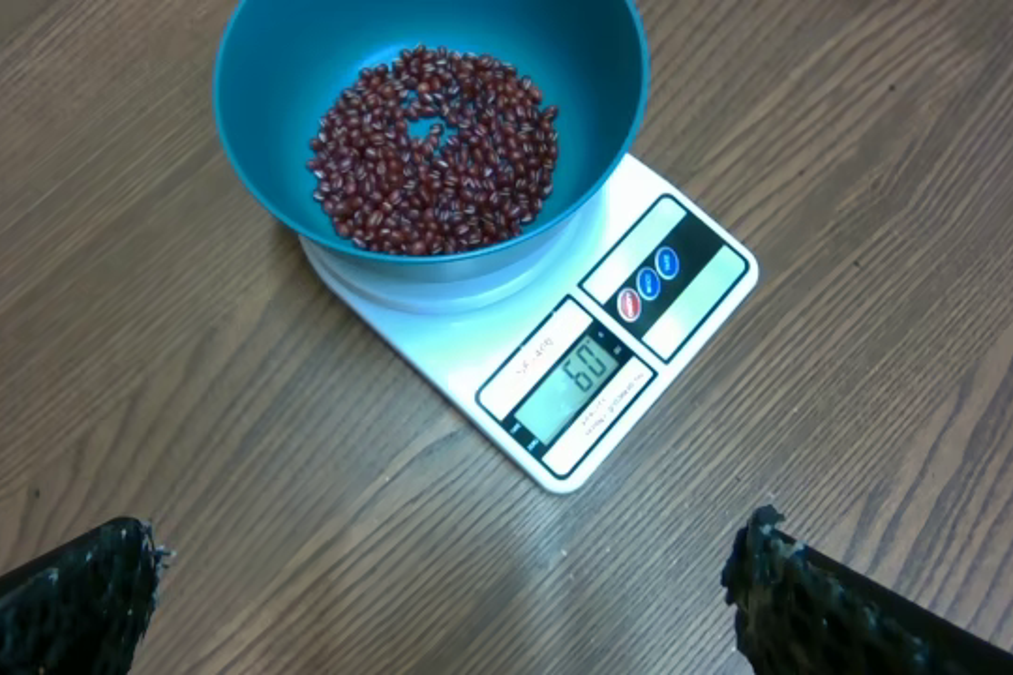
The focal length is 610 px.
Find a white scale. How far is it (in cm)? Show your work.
Location: (554, 340)
Edges: (427, 378), (630, 157)
Span in the image = √((630 - 427)² + (378 - 157)²) = 300 px
Actual span ≈ 15.0 cm
Depth = focal length × actual span / span in the image = 610 × 15.0 / 300 = 30.5 cm
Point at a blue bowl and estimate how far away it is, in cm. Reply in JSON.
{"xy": [301, 44], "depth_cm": 27.8}
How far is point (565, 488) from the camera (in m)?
0.268
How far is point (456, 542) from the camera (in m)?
0.277
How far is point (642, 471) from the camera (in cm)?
28.2
